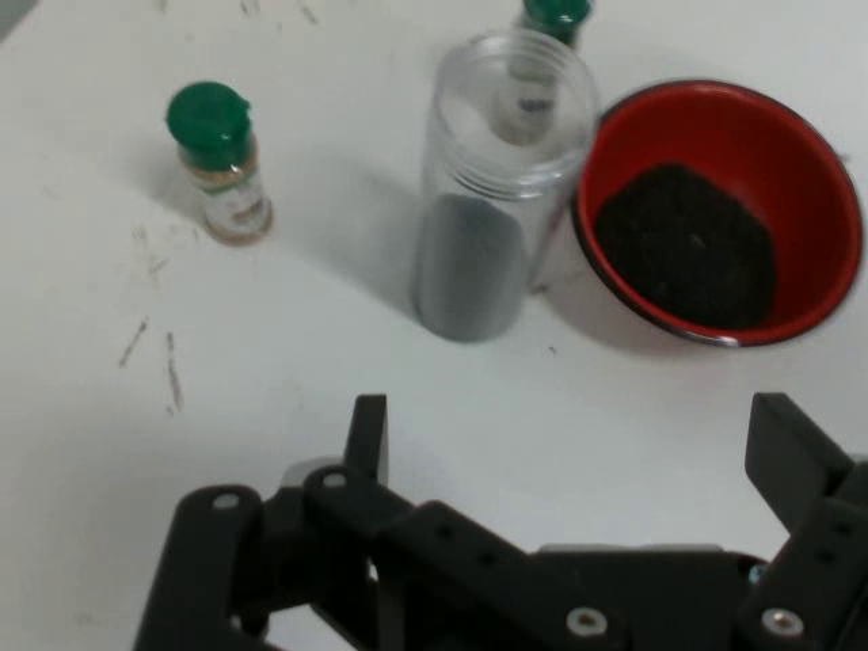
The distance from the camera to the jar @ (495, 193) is 303 millimeters.
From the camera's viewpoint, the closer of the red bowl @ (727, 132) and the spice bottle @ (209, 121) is the spice bottle.
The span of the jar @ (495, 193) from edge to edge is 58 millimeters.
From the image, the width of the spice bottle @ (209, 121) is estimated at 33 millimeters.
